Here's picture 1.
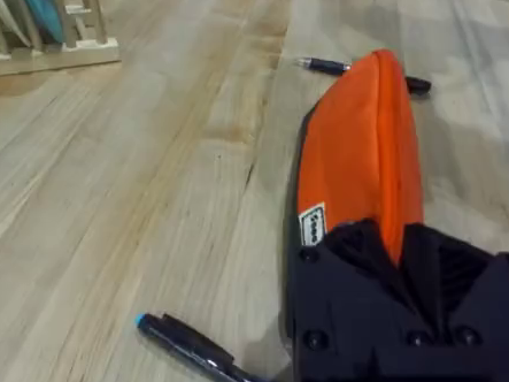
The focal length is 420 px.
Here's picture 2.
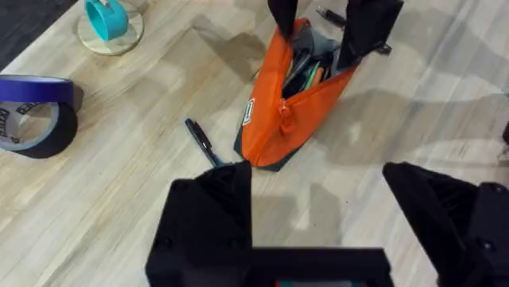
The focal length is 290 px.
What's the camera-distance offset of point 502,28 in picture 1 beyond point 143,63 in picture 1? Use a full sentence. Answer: Compared with point 143,63 in picture 1, point 502,28 in picture 1 is farther from the lens by 15.5 cm.
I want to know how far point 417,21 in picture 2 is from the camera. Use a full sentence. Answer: From the lens, point 417,21 in picture 2 is about 51.2 cm away.
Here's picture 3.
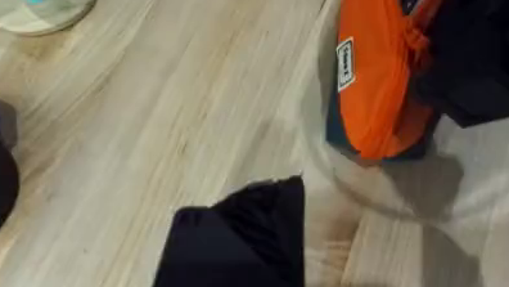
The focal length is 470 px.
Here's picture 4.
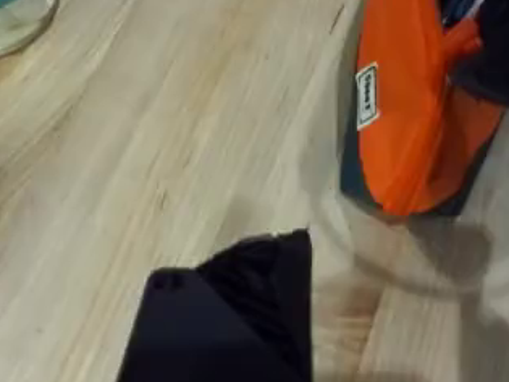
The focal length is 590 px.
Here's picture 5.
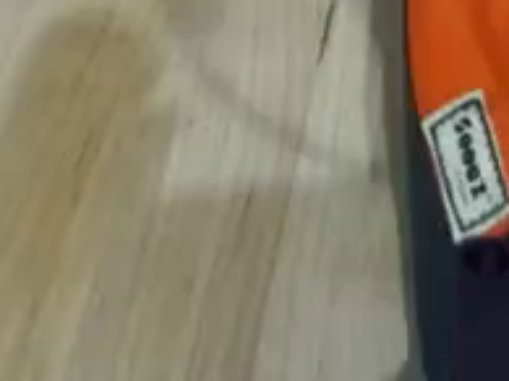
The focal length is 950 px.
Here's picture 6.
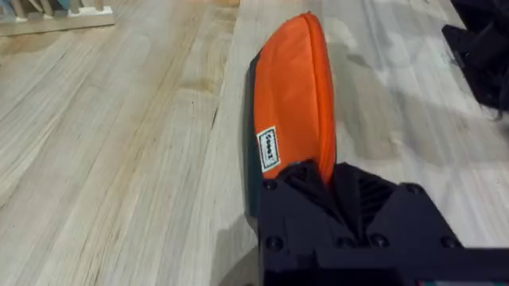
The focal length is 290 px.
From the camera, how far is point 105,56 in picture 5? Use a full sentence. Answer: The z-distance from the camera to point 105,56 in picture 5 is 30.2 cm.
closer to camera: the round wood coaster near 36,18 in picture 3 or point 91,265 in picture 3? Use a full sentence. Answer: Of the round wood coaster near 36,18 in picture 3 and point 91,265 in picture 3, the shallower in depth is point 91,265 in picture 3.
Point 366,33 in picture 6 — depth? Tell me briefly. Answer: The depth of point 366,33 in picture 6 is 48.1 cm.
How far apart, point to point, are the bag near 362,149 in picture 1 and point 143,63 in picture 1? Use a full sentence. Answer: Point 143,63 in picture 1 lies at a distance from the bag near 362,149 in picture 1 of about 26.2 cm.
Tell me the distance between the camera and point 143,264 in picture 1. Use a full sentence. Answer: The camera sees point 143,264 in picture 1 at a depth of 26.3 cm.
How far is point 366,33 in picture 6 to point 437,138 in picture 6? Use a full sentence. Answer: As the crow flies, point 366,33 in picture 6 to point 437,138 in picture 6 is 21.5 cm.
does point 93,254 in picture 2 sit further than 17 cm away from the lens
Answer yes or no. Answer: Yes.
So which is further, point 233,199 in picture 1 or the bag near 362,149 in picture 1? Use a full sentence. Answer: Between point 233,199 in picture 1 and the bag near 362,149 in picture 1, the object deeper in the scene is point 233,199 in picture 1.
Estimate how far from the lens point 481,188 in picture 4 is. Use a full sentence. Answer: The estimated depth of point 481,188 in picture 4 from the camera is 36.0 cm.
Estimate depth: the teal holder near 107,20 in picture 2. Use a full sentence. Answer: Judging by eye, the teal holder near 107,20 in picture 2 is 38.6 cm from the camera.
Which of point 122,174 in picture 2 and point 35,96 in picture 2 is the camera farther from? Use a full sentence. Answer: Of the two, point 122,174 in picture 2 and point 35,96 in picture 2, the farther is point 122,174 in picture 2.
